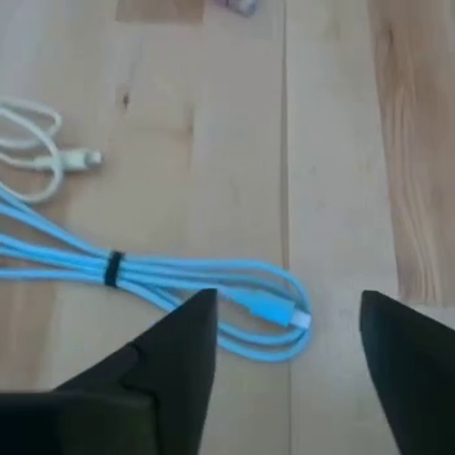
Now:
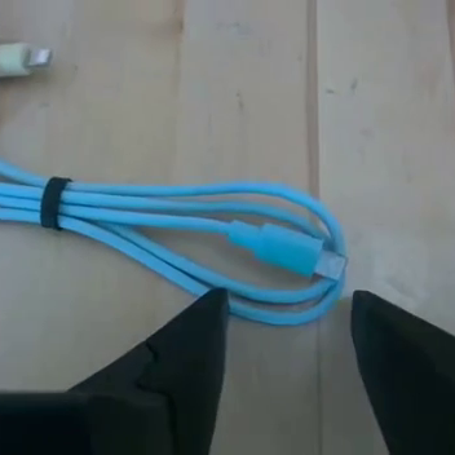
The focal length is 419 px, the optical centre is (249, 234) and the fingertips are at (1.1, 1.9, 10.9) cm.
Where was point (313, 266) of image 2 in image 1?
[289, 320]
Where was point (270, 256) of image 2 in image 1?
[260, 312]
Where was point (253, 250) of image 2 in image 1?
[249, 308]
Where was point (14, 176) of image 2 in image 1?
[82, 247]
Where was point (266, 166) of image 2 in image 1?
[252, 233]
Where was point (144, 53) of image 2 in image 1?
[166, 151]
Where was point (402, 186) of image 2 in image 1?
[348, 243]
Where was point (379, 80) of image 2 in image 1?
[331, 165]
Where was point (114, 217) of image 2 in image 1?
[154, 281]
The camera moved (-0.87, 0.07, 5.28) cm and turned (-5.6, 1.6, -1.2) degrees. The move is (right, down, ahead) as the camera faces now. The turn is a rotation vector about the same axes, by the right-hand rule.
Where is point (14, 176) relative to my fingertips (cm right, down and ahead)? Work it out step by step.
In image 1: (82, 247)
Lens distortion: small
With the camera's turn undone = (82, 247) rotated by (5.6, -1.6, 1.2) degrees = (68, 202)
Disparity in x = 68 − 14 = 54 px
Pixels from centre = 68 − 249 = -181 px
Depth = (focal length × move right − pixels from centre × move ahead) / disparity = (419 × (-0.87) − (-181) × 5.28) / 54 = (-364.53 − (-955.68)) / 54 = 591.15 / 54 = 10.9 cm
Right of the camera = (x − centre x) × depth / focal length = (14 − 249) × 10.9 / 419 = -6.1 cm
Down from the camera = (y − centre y) × depth / focal length = (176 − 234) × 10.9 / 419 = -1.5 cm
Offset = (right, down, depth) − fingertips = (-6.1, -1.5, 10.9) − (1.1, 1.9, 10.9) = (-7.2, -3.4, 0.0) cm
Between the fingers? no
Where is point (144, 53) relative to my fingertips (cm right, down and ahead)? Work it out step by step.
In image 1: (166, 151)
Lens distortion: small
With the camera's turn undone = (166, 151) rotated by (5.6, -1.6, 1.2) degrees = (154, 105)
Disparity in y = 105 − 53 = 52 px
Pixels from centre = 105 − 234 = -129 px
Depth = (focal length × move down − pixels from centre × move ahead) / disparity = (419 × 0.07 − (-129) × 5.28) / 52 = (29.33 − (-681.12)) / 52 = 710.45 / 52 = 13.7 cm
Right of the camera = (x − centre x) × depth / focal length = (144 − 249) × 13.7 / 419 = -3.4 cm
Down from the camera = (y − centre y) × depth / focal length = (53 − 234) × 13.7 / 419 = -5.9 cm
Offset = (right, down, depth) − fingertips = (-3.4, -5.9, 13.7) − (1.1, 1.9, 10.9) = (-4.5, -7.8, 2.8) cm
Between the fingers? no
